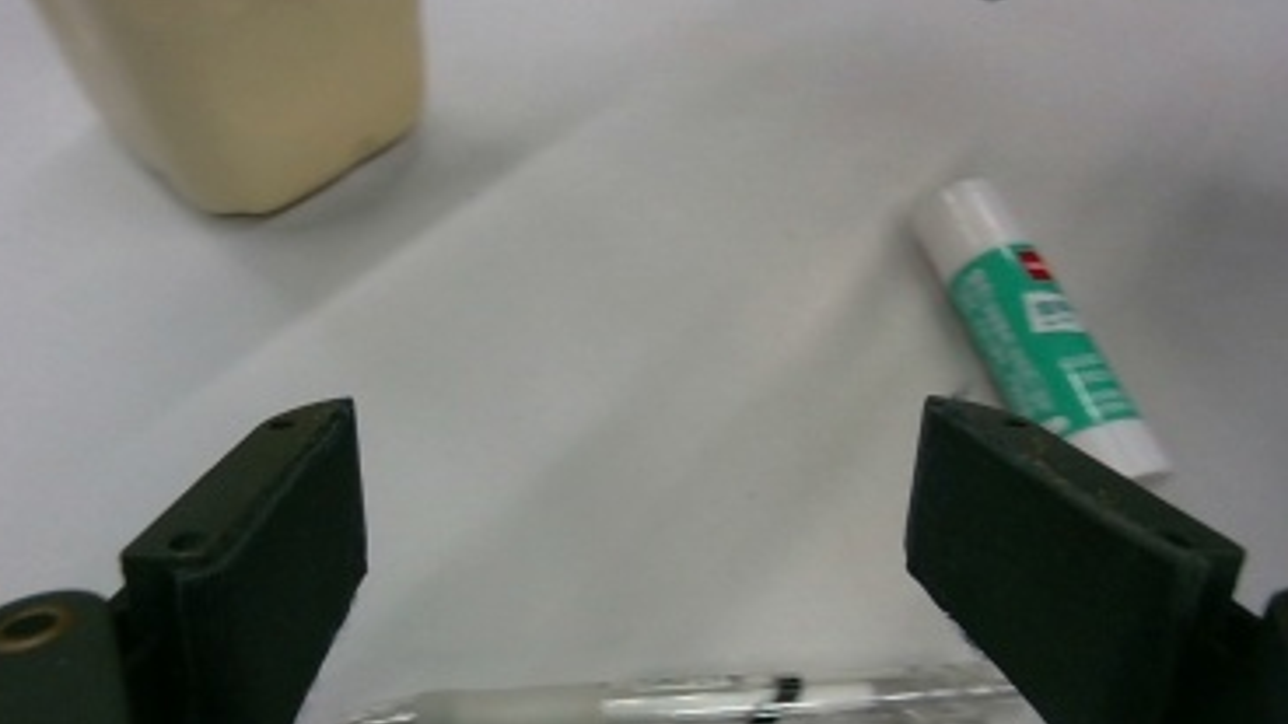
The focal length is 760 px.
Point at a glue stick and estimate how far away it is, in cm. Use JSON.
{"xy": [1058, 386], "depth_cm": 19.1}
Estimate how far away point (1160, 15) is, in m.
0.328
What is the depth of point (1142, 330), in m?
0.234
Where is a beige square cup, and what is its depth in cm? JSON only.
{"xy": [246, 64], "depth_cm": 17.9}
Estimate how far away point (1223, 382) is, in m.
0.226
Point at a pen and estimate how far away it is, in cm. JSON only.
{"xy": [908, 704], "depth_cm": 16.5}
